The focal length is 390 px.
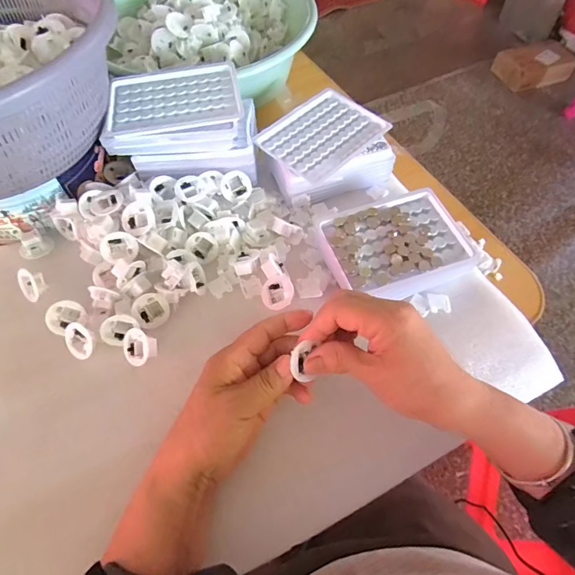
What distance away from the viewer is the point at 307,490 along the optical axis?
1.012 ft

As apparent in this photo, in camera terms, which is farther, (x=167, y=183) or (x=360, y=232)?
(x=167, y=183)

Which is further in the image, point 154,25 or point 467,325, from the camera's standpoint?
point 154,25

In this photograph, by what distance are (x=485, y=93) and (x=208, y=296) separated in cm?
195.2

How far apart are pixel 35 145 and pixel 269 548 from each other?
1.191 ft

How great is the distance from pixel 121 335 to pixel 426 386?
0.266 meters

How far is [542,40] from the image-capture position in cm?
196.8

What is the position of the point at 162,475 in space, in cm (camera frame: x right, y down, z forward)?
(-8.3, 12.6, 26.1)

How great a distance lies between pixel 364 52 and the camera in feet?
6.343

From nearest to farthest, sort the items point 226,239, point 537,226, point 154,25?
point 226,239
point 154,25
point 537,226

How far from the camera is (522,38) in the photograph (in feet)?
6.565

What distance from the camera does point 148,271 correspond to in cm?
39.1

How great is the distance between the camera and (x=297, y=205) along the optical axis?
436 mm

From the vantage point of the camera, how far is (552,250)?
1.330 metres

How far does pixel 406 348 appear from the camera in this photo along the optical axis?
254 millimetres

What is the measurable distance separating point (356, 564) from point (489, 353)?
23.6cm

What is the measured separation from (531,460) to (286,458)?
0.174 m

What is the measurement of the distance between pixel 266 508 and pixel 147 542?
8.9 cm

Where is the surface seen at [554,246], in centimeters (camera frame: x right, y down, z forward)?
(91.1, -13.9, 133.7)

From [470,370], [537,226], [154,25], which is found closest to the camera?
[470,370]

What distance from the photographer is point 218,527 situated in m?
0.283

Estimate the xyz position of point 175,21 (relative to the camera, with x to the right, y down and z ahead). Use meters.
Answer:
(-0.136, -0.325, 0.477)

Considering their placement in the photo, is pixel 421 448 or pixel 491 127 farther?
pixel 491 127
